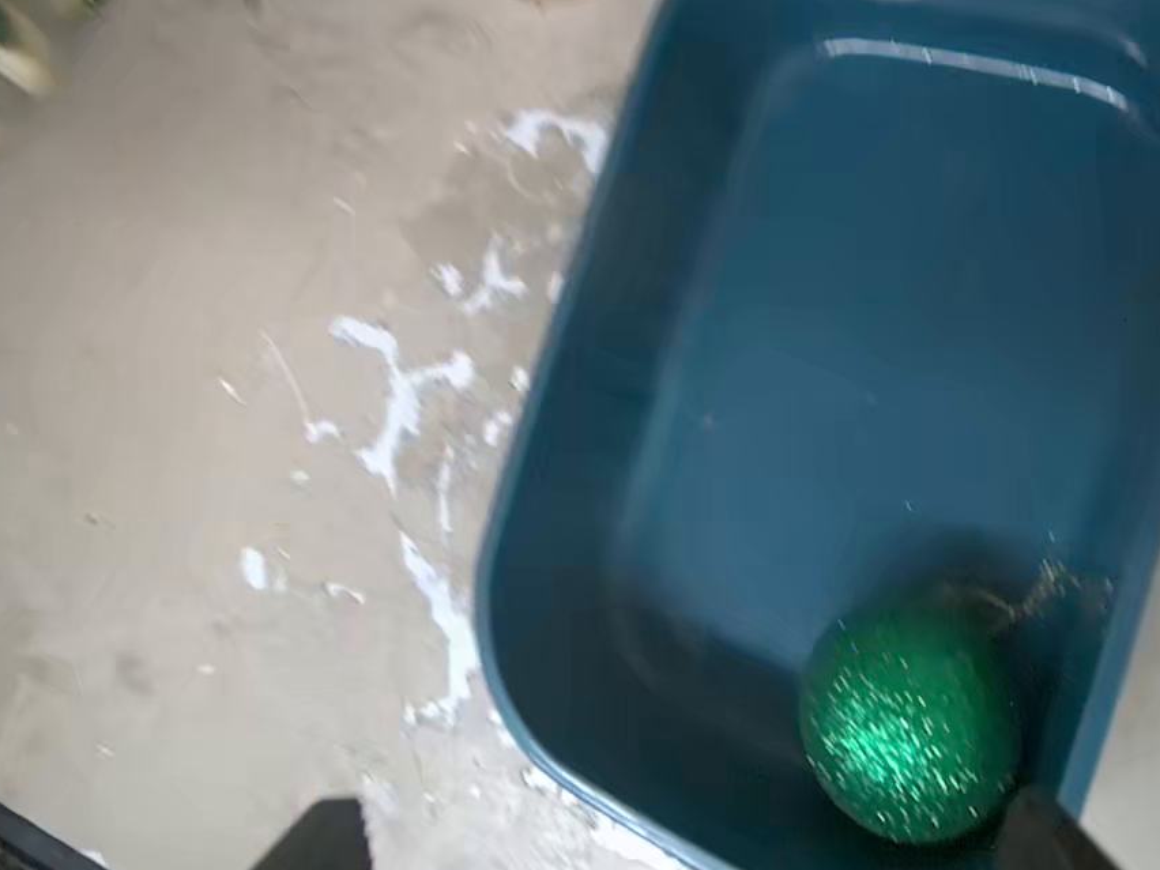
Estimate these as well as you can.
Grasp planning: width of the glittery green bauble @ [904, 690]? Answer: It's about 5cm across.
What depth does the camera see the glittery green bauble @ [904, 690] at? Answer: The glittery green bauble @ [904, 690] sits about 23cm away.
